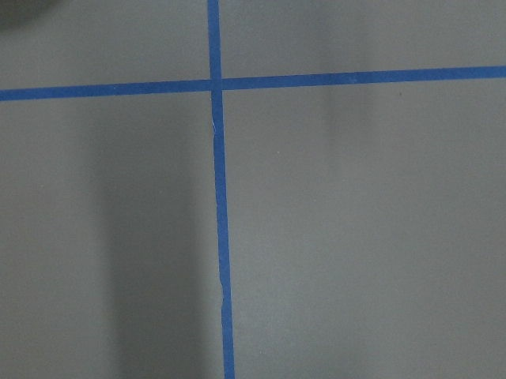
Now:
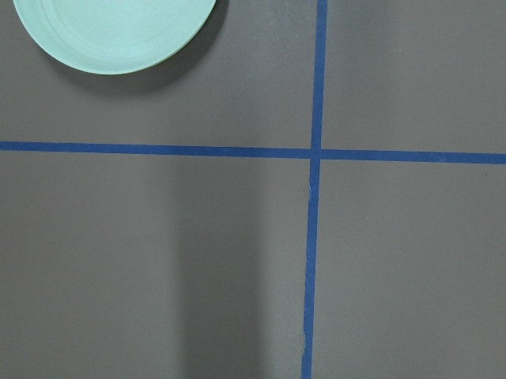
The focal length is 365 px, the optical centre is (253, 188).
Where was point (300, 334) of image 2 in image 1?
[217, 284]
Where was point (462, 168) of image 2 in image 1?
[374, 89]
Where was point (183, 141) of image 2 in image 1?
[65, 81]
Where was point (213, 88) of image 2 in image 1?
[92, 16]
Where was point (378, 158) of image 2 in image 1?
[284, 84]
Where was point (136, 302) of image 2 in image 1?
[32, 269]
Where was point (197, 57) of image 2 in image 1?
out of view
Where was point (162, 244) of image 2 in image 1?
[54, 202]
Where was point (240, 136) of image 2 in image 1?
[130, 70]
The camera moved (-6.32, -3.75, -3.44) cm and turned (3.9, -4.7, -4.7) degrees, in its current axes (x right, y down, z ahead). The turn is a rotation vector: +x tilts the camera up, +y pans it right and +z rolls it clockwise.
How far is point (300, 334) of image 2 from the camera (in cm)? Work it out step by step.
Same point in image 1: (217, 284)
Lens distortion: small
Corrected for the turn = (217, 284) rotated by (-3.9, 4.7, 4.7) degrees = (238, 308)
Parallax in x = 238 - 300 = -62 px
Pixels from centre = 238 - 253 = -15 px
Depth = (focal length × move right - pixels from centre × move ahead) / parallax = (365 × (-6.32) - (-15) × (-3.44)) / (-62) = (-2306.8 - 51.6) / (-62) = -2358.4 / (-62) = 38.0 cm
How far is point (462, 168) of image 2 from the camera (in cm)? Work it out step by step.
Same point in image 1: (374, 89)
Lens distortion: small
Corrected for the turn = (374, 89) rotated by (-3.9, 4.7, 4.7) degrees = (413, 124)
Parallax in x = 413 - 462 = -49 px
Pixels from centre = 413 - 253 = 160 px
Depth = (focal length × move right - pixels from centre × move ahead) / parallax = (365 × (-6.32) - 160 × (-3.44)) / (-49) = (-2306.8 - (-550.4)) / (-49) = -1756.4 / (-49) = 35.8 cm
